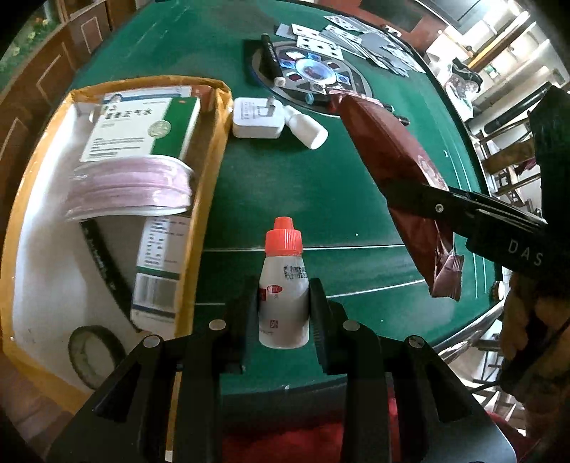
If objects in the photo were listed from top to bottom, which of the white power adapter at (258, 118) or the orange cap at (281, 240) would come later?

the orange cap

Suppose the wrist-camera picture is spun 180 degrees. Of the orange cap at (281, 240) or the white power adapter at (258, 118), which ends up closer to the image's top?

the orange cap

